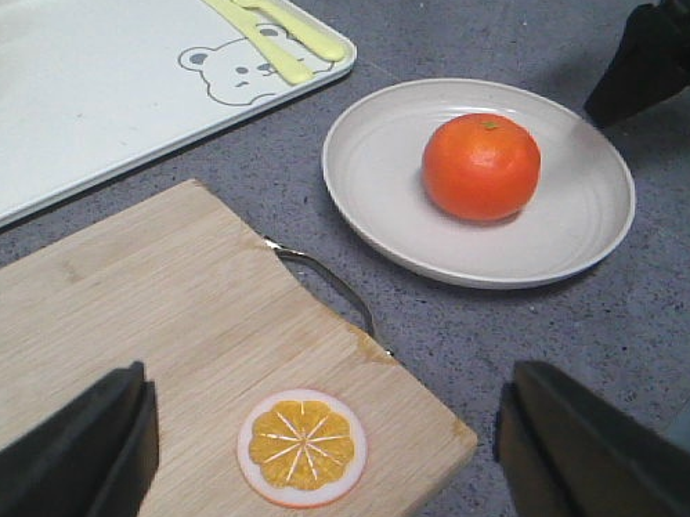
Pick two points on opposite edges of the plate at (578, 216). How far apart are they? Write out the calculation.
Physical span ≈ 19.8 cm
Edges: (322, 158), (633, 210)
Apparent span = √((633 − 322)² + (210 − 158)²) = 315 px
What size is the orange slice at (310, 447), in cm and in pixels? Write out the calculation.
Physical span ≈ 5.8 cm
Edges: (237, 447), (365, 447)
Apparent span = 365 − 237 = 128 px
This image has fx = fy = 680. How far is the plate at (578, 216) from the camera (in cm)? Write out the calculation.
Distance = focal length × physical span / apparent span = 680 × 19.8 / 315 = 42.7 cm
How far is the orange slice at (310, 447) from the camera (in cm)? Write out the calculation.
Distance = focal length × physical span / apparent span = 680 × 5.8 / 128 = 30.8 cm
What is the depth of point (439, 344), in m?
0.38
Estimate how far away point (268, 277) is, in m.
0.38
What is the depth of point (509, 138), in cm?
41.1
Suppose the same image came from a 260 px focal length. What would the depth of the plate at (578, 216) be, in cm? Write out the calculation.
Distance = focal length × physical span / apparent span = 260 × 19.8 / 315 = 16.3 cm
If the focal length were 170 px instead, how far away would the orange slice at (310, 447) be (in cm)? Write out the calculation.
Distance = focal length × physical span / apparent span = 170 × 5.8 / 128 = 7.7 cm
